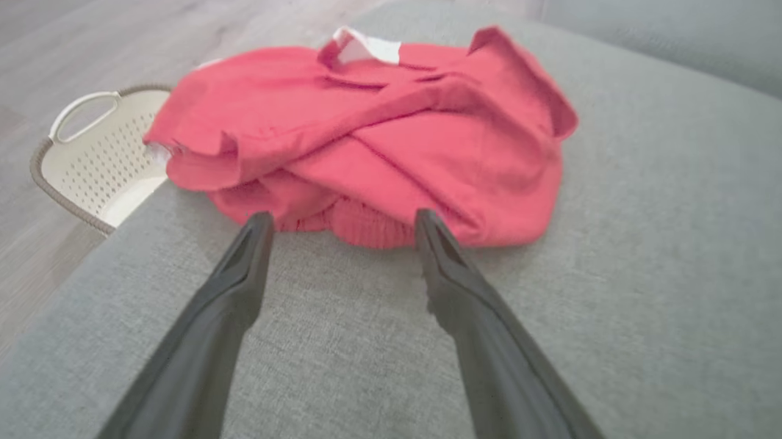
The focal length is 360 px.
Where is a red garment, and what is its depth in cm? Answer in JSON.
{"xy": [330, 142], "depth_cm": 14.6}
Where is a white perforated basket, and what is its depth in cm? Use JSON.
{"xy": [95, 169], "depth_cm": 56.6}
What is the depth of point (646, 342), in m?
0.137
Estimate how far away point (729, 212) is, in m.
0.178
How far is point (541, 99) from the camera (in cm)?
17.8
